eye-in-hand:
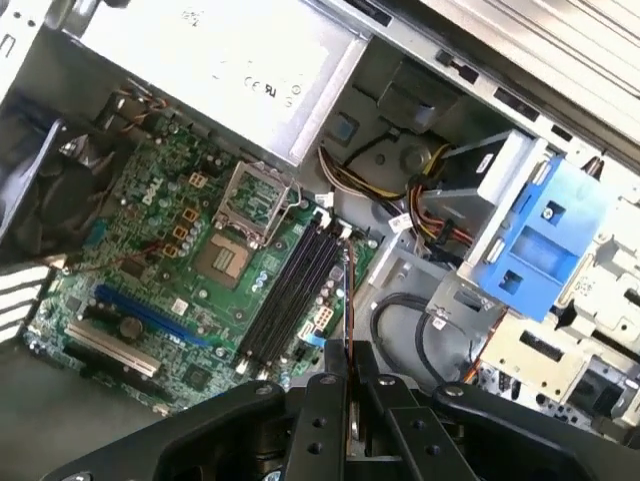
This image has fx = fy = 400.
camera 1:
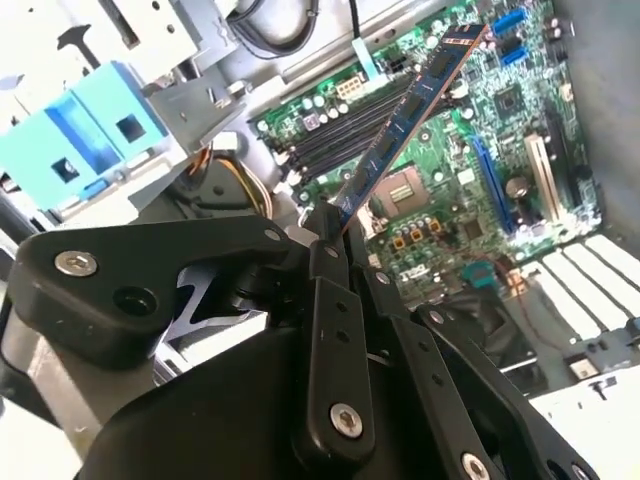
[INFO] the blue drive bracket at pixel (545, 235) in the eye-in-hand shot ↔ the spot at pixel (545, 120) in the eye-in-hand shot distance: 61 mm.
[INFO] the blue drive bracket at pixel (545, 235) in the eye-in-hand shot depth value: 212 mm.
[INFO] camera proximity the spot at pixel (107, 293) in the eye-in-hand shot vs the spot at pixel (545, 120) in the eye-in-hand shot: The spot at pixel (545, 120) in the eye-in-hand shot.
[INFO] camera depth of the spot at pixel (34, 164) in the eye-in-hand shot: 206 mm.
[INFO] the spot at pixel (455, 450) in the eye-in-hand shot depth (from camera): 79 mm.
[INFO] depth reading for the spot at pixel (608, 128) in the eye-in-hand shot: 205 mm.
